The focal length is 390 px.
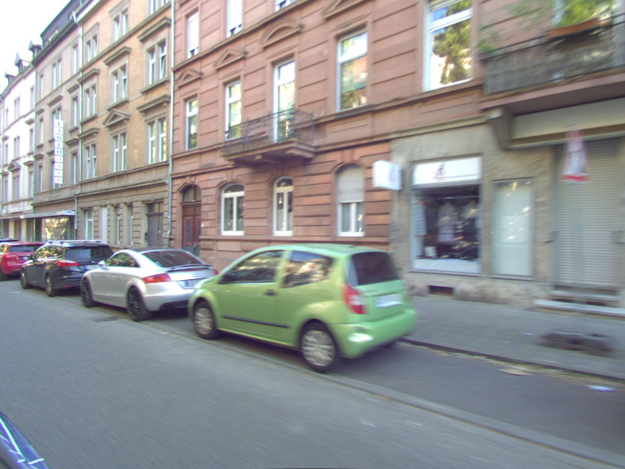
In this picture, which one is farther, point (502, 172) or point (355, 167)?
point (355, 167)

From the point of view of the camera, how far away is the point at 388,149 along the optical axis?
999 centimetres

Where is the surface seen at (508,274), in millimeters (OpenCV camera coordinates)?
(4075, 803, 8095)

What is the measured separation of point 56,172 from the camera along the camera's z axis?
25725 millimetres

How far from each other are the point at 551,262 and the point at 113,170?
21.3m

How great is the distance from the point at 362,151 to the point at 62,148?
78.9ft

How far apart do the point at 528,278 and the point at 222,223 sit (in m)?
10.7

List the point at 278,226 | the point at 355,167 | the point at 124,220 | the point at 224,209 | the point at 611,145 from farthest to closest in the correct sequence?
1. the point at 124,220
2. the point at 224,209
3. the point at 278,226
4. the point at 355,167
5. the point at 611,145

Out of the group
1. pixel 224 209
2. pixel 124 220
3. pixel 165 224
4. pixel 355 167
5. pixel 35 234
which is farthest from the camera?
pixel 35 234

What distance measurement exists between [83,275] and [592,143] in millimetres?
11041

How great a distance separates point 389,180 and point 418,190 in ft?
3.39

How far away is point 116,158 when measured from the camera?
21693 millimetres

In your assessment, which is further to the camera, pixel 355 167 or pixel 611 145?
pixel 355 167

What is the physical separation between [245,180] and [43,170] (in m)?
24.0

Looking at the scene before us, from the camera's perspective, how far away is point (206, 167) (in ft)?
50.6

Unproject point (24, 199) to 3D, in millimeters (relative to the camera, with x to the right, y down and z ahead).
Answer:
(-24355, -2835, 33041)

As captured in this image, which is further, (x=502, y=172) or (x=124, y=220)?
(x=124, y=220)

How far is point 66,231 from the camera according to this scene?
90.5 ft

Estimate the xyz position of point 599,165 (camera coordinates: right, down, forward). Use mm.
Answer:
(5406, -1256, 7311)

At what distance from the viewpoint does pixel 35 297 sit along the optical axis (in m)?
10.7

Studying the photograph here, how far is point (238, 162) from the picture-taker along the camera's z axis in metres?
12.9

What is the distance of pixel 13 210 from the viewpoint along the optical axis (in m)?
34.5

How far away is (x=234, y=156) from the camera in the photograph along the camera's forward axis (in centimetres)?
1241
